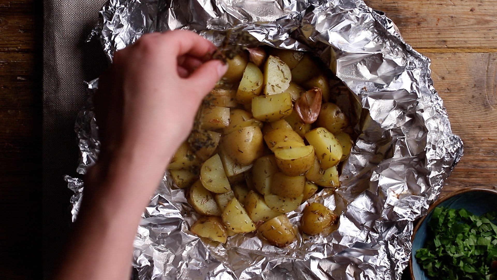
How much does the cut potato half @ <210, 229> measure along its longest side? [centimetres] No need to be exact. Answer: Around 4 centimeters
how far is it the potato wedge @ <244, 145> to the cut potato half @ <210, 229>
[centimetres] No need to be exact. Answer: Around 11 centimeters
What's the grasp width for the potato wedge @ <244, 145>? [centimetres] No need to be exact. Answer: Around 5 centimeters
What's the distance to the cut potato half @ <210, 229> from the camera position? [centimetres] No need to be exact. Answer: Around 59 centimeters
